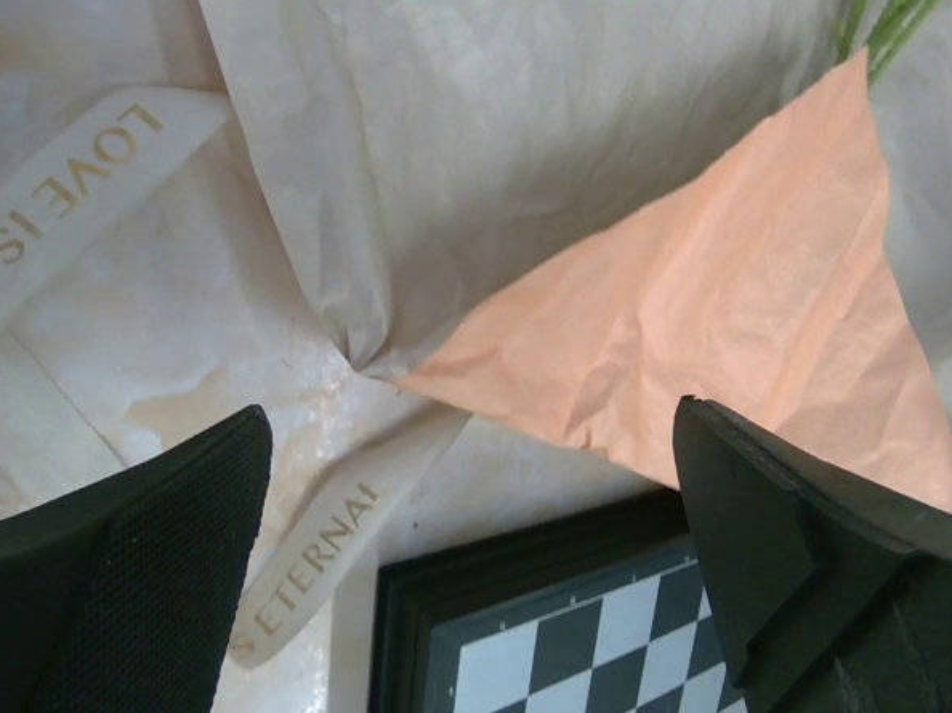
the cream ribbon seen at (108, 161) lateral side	left
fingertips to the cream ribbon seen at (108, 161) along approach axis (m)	0.068
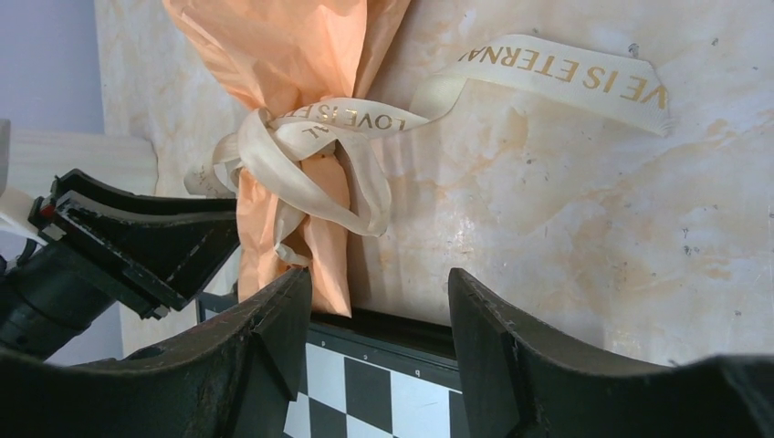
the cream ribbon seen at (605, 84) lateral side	right
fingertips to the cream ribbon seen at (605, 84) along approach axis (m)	0.071
